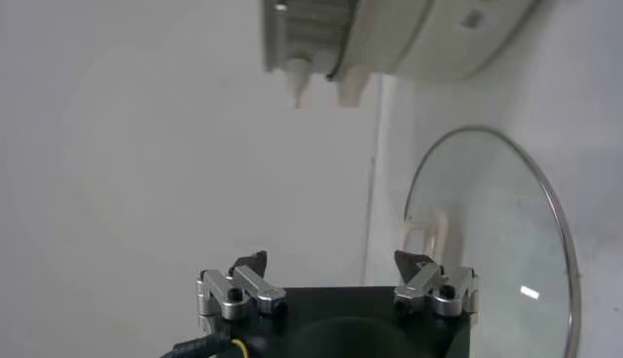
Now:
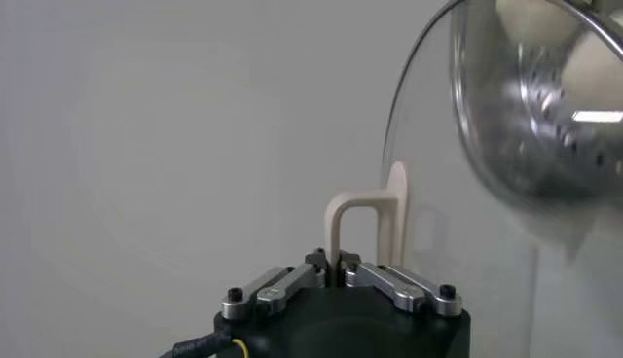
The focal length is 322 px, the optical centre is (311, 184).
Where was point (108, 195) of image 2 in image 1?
out of view
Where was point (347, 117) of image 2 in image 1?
[215, 66]
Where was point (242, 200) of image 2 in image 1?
[110, 131]
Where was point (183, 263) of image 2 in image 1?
[38, 189]
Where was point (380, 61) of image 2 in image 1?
[247, 23]
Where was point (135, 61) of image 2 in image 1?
out of view
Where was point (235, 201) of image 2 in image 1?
[101, 131]
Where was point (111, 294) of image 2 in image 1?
out of view
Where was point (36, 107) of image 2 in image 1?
out of view
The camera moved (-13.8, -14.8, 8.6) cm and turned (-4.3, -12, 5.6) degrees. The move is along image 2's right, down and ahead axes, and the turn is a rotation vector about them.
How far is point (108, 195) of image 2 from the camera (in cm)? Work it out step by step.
In image 1: out of view, so can't triangulate
Depth by eye ≈ 61.9 cm
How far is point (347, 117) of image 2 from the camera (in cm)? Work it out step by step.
In image 1: (215, 66)
Lens distortion: small
Without the rotation = (215, 66) rotated by (4.3, 12, -5.6) degrees = (271, 50)
Parallax in x = 271 − 347 = -76 px
Pixels from centre = 271 − 311 = -40 px
Depth = (focal length × move right − pixels from centre × move ahead) ÷ parallax = (322 × (-13.8) − (-40) × 8.6) ÷ (-76) = (-4443.6 − (-344)) ÷ (-76) = -4099.6 ÷ (-76) = 53.9 cm
